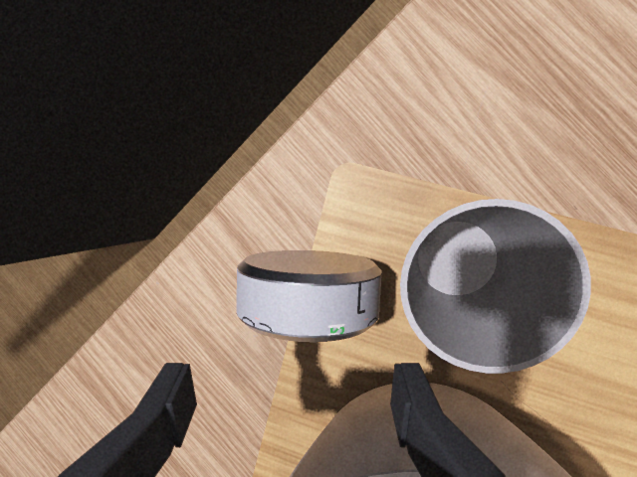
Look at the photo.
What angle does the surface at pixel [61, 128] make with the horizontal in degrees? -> 90 degrees
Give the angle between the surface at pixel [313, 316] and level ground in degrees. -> 14 degrees
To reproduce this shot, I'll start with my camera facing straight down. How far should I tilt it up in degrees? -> 12 degrees
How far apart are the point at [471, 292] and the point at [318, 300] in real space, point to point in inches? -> 5 inches
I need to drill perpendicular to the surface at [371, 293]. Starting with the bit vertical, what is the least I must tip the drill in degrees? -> 65 degrees
